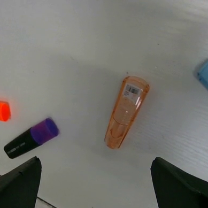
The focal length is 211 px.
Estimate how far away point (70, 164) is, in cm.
28.9
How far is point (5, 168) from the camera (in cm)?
35.0
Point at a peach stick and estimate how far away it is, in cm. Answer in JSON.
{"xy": [125, 112], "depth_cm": 21.8}
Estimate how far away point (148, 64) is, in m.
0.203
